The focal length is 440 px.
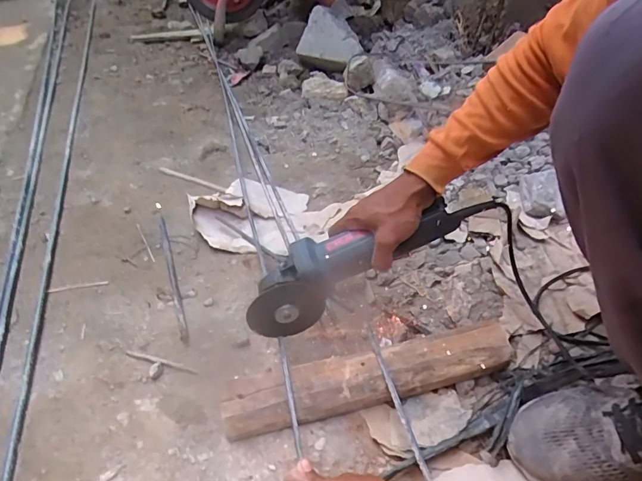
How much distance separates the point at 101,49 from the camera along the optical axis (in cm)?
166.4

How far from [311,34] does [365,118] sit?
1.294 ft

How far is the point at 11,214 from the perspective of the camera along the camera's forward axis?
89.4 centimetres

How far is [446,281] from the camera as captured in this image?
69.3 centimetres

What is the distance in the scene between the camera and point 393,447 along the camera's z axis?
50.6 centimetres

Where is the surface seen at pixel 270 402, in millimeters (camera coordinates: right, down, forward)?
(-59, 189, 509)

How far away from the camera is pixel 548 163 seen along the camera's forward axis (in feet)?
2.82

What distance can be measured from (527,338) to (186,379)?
463mm

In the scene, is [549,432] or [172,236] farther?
[172,236]

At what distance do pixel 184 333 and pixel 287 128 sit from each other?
0.62m

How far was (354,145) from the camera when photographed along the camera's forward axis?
1.00 meters

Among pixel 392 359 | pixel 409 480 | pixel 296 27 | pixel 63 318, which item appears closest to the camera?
pixel 409 480

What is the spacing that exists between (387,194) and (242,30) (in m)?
1.25

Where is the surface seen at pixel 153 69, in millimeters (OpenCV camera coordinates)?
(-564, -578, 1474)

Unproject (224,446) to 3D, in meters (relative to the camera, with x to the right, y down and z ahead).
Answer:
(-0.114, 0.243, 0.515)

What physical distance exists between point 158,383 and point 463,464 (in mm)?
394

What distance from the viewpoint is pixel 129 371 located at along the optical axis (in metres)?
0.60

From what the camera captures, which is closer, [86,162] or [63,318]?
[63,318]

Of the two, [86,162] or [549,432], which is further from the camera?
[86,162]

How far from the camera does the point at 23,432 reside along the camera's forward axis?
0.55 metres

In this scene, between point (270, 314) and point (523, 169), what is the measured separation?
0.61m

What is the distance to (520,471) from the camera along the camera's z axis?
470mm

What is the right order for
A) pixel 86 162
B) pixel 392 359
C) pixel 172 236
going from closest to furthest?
pixel 392 359
pixel 172 236
pixel 86 162
